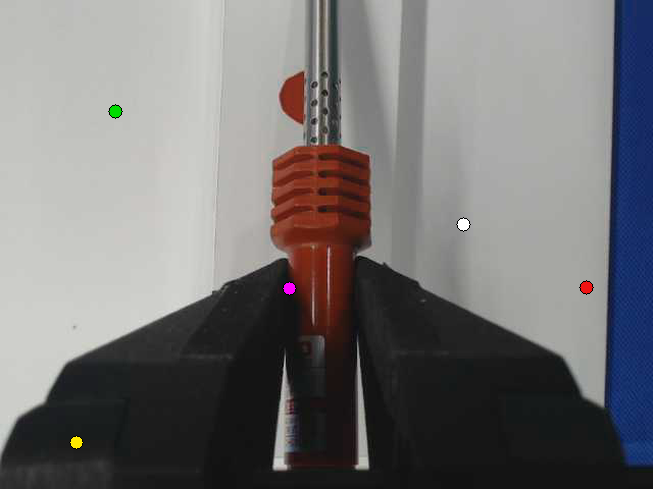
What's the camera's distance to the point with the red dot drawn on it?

22.5cm

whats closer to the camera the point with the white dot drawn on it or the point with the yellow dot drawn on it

the point with the yellow dot drawn on it

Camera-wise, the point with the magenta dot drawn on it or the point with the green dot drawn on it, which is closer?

the point with the magenta dot drawn on it

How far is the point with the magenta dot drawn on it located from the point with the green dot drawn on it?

11.3cm

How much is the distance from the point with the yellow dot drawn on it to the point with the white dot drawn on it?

17.9cm

